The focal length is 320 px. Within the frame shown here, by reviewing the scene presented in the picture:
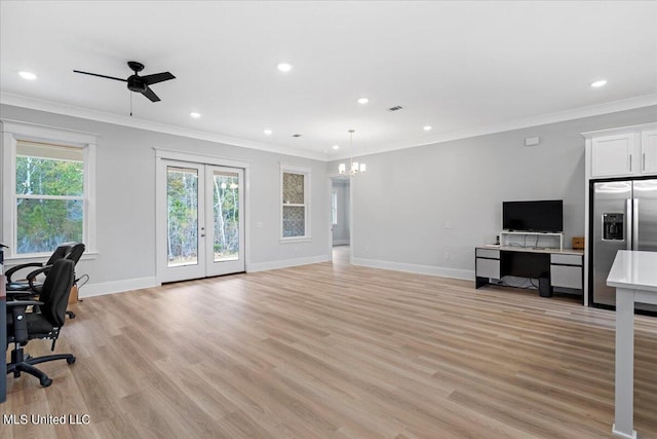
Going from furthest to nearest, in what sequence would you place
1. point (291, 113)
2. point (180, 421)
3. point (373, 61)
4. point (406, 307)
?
1. point (291, 113)
2. point (406, 307)
3. point (373, 61)
4. point (180, 421)

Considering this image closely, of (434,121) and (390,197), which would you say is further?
(390,197)

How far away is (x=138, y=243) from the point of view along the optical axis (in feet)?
18.9

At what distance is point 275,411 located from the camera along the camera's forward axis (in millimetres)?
2131

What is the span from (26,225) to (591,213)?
8.24 meters

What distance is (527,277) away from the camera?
225 inches

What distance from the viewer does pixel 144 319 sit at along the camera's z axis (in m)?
4.07

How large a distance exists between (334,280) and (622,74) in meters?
5.22

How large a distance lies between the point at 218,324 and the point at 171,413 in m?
1.76

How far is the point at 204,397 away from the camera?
231 cm

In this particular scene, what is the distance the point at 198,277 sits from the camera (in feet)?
21.7

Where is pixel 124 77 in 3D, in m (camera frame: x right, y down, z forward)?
(-2.49, -1.73, 3.96)

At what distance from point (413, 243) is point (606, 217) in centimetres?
347

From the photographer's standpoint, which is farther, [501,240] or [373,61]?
[501,240]

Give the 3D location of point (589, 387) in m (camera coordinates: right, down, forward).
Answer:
(1.92, 1.23, 2.38)

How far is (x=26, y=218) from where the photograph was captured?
4.79 m

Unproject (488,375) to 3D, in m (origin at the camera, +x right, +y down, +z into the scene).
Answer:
(1.27, 1.24, 2.58)

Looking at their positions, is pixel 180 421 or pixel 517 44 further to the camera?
pixel 517 44

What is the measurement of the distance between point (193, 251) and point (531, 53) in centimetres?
627

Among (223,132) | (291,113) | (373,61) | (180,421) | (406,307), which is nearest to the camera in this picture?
(180,421)

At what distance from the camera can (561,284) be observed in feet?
16.3

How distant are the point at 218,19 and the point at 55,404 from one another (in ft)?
10.5

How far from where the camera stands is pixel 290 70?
3740 millimetres
